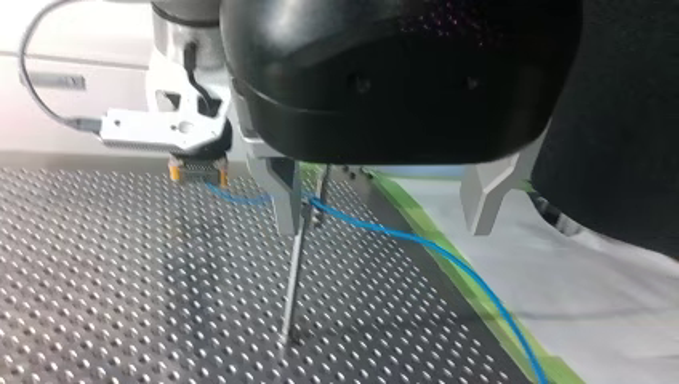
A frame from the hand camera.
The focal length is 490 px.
Checking: how far is point (x=309, y=202) from my camera right now?
A. 20.8 centimetres
B. 35.9 centimetres
Answer: B.
Checking: how far is point (x=96, y=306) from my camera right now?
A. 23.0 centimetres
B. 40.2 centimetres
Answer: B.
Checking: how far is the thin post @ (x=295, y=271) from my camera right now?
A. 17.9 centimetres
B. 37.8 centimetres
Answer: B.
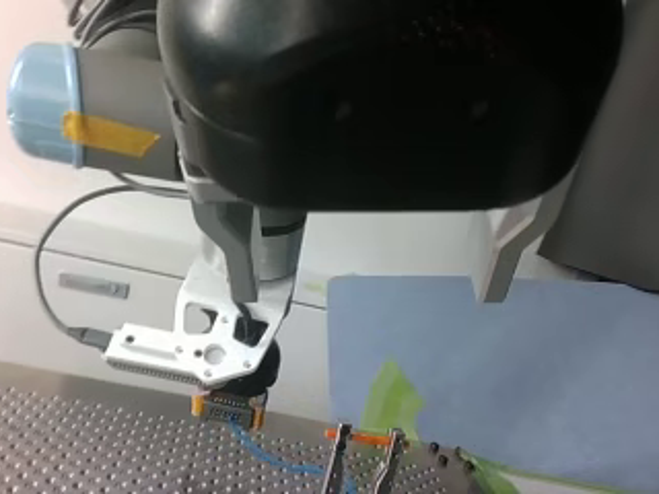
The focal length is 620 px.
Checking: how far is the clip @ (x=338, y=455) from my camera right now?
A. 38.7 centimetres
B. 26.9 centimetres
C. 55.5 centimetres
Answer: B.
Checking: how far is the connector @ (x=229, y=404) from my camera right now?
A. 100.8 centimetres
B. 28.3 centimetres
C. 53.4 centimetres
Answer: C.
Checking: how far is point (x=46, y=198) from my camera right now?
A. 273.5 centimetres
B. 127.9 centimetres
Answer: B.
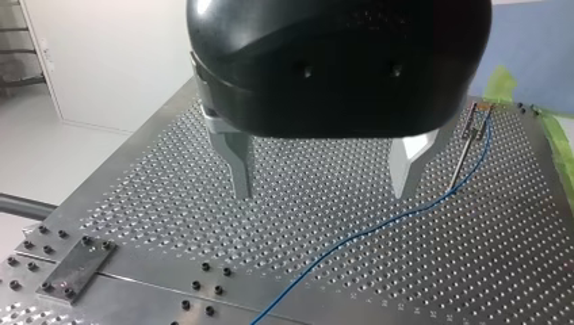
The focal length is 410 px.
Checking: how far is the screwed metal plate @ (x=72, y=271) from my camera right now?
A. 5.2 centimetres
B. 24.3 centimetres
C. 52.4 centimetres
D. 11.3 centimetres
Answer: C.
Checking: how far is point (x=111, y=81) from my camera right now?
A. 101.2 centimetres
B. 183.4 centimetres
Answer: B.
Checking: how far is point (x=62, y=225) from my camera right now?
A. 59.0 centimetres
B. 107.0 centimetres
Answer: A.
